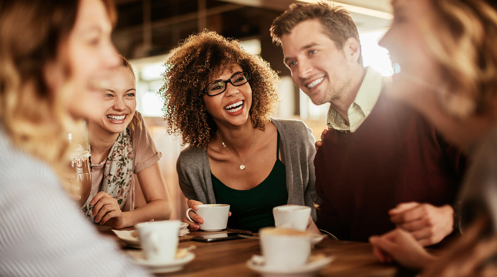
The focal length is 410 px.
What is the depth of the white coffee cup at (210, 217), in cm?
141.0
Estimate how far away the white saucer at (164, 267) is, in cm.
87.3
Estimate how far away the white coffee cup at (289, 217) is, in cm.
106.3
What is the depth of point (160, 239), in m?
0.886
